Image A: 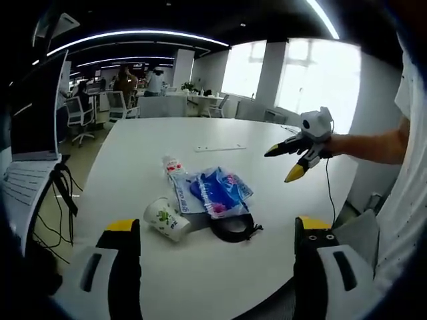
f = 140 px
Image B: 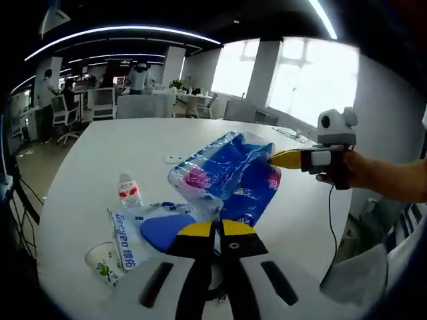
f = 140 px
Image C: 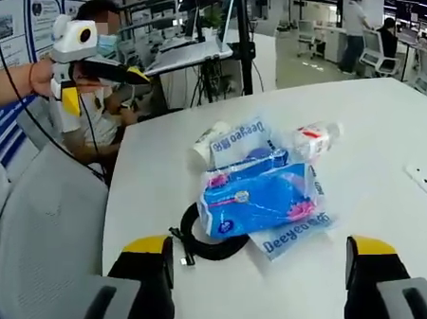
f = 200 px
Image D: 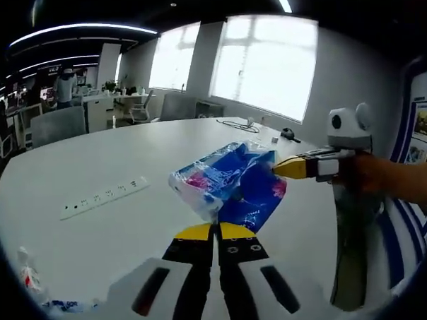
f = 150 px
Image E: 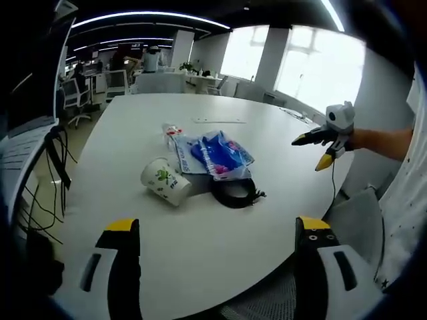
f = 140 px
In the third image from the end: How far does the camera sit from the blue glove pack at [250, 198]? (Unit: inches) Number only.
9.5
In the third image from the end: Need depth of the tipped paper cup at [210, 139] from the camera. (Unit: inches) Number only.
13.7
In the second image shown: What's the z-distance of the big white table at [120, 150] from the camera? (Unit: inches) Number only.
18.6
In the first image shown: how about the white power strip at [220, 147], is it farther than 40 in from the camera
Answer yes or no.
no
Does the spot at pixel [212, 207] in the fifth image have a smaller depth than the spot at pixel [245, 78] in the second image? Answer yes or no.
yes
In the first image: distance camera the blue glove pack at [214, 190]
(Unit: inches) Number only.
13.1
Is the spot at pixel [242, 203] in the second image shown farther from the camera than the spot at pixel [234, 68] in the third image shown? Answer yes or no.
no
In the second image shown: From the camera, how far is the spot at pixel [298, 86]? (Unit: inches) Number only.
81.6
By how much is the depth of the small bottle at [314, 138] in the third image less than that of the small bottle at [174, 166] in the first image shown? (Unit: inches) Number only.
3.3
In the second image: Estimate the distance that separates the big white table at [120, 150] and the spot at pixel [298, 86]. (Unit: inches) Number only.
111.2
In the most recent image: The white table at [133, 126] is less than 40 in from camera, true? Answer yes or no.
yes
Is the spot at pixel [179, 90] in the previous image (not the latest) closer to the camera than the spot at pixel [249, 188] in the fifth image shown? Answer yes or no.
no
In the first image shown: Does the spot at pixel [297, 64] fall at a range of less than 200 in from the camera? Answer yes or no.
yes
